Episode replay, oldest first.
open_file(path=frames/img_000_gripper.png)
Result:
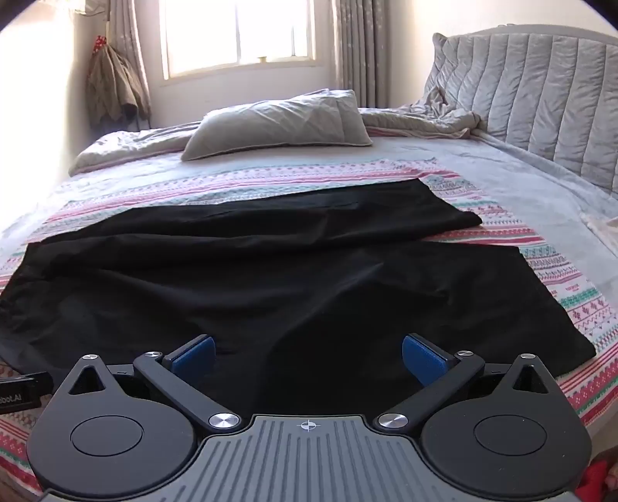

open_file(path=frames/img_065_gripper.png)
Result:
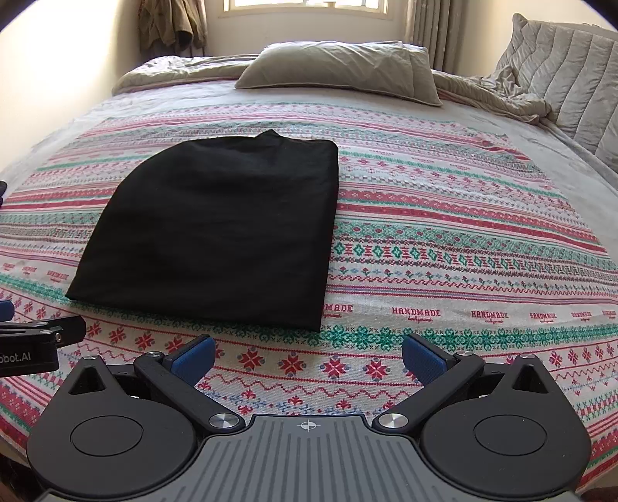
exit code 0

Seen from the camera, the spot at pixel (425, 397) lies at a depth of 65 millimeters.
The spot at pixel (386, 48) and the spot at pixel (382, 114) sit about 441 millimeters from each other.
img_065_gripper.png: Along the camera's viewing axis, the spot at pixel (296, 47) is 753 millimeters out.
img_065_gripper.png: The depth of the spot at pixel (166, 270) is 218 millimeters.
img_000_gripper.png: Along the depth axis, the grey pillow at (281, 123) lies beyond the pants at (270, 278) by 553 millimeters.
